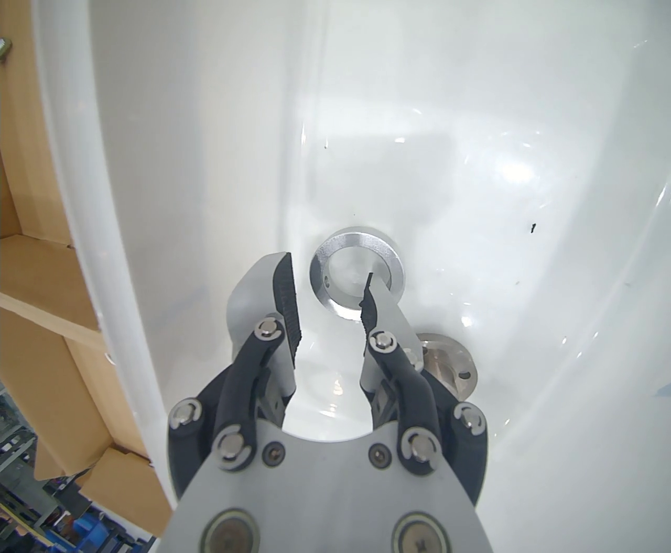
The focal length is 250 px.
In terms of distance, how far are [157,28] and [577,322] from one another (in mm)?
265

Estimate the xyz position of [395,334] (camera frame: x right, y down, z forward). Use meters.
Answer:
(0.026, 0.021, 0.096)

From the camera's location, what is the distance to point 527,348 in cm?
13.9

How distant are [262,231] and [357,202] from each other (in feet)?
0.191

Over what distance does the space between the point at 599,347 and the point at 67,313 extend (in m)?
0.289

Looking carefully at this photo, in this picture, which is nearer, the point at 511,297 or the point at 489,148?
the point at 489,148

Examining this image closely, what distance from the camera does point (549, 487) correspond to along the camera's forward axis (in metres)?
0.179

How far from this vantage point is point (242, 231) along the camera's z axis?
0.492 feet

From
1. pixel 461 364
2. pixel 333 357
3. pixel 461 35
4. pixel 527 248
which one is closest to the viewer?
pixel 461 35

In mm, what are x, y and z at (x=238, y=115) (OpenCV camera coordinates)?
(-45, -84, 124)

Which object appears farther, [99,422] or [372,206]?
[99,422]

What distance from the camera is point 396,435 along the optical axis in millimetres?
64

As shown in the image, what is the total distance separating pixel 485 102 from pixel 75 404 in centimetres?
47.7

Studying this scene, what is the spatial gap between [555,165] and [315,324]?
14.7 centimetres

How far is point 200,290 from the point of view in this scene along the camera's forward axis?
0.544 ft

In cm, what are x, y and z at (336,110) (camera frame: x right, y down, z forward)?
(0.4, -7.9, 11.4)

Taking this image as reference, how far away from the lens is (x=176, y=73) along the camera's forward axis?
4.73 inches

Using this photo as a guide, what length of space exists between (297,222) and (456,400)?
4.34 inches

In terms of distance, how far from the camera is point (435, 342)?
14.4cm

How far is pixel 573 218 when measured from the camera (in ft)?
0.358

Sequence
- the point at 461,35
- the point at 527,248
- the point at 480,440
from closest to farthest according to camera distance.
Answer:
the point at 480,440, the point at 461,35, the point at 527,248

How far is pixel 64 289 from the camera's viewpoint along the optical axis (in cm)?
14.2

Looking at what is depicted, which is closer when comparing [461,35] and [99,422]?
[461,35]
